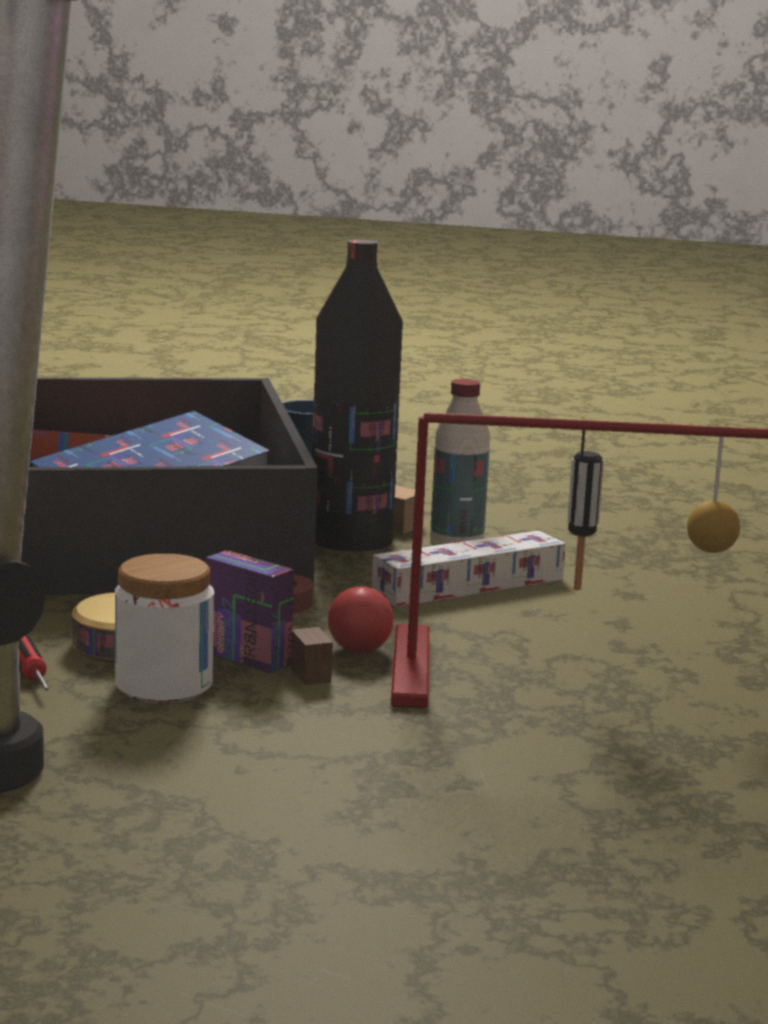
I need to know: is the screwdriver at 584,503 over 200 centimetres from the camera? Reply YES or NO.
NO
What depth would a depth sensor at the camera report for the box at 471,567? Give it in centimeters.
approx. 155 centimetres
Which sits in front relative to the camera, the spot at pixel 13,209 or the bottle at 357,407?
the spot at pixel 13,209
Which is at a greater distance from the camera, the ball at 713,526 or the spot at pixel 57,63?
the ball at 713,526
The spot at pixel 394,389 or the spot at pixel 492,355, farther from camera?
the spot at pixel 492,355
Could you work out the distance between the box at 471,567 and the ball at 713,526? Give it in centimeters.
approx. 31 centimetres
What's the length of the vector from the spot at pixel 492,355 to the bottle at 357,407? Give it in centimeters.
approx. 112 centimetres
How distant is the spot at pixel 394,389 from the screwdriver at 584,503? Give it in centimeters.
approx. 38 centimetres
